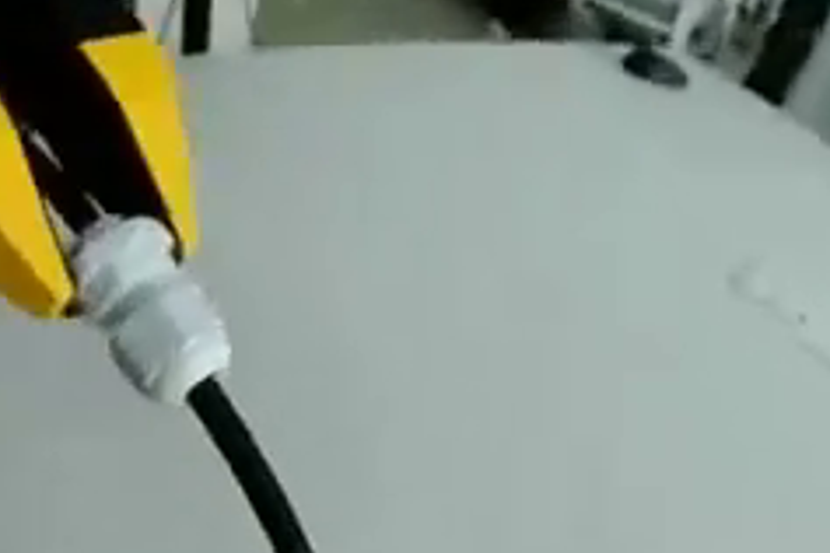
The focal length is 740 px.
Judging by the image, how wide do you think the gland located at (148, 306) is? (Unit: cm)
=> 1.8
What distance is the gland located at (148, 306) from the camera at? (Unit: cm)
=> 11.6
